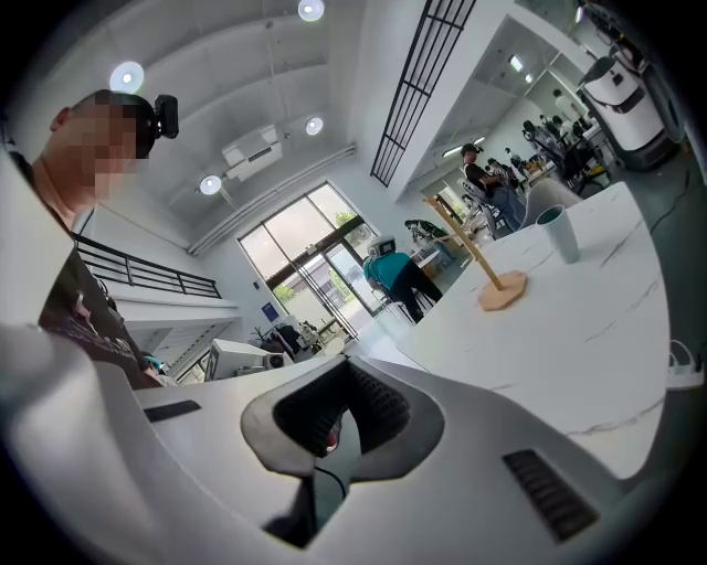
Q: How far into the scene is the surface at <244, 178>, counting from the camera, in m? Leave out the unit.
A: 3.55
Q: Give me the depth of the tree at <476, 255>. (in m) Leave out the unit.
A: 0.39
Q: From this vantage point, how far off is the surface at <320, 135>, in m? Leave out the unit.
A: 4.07
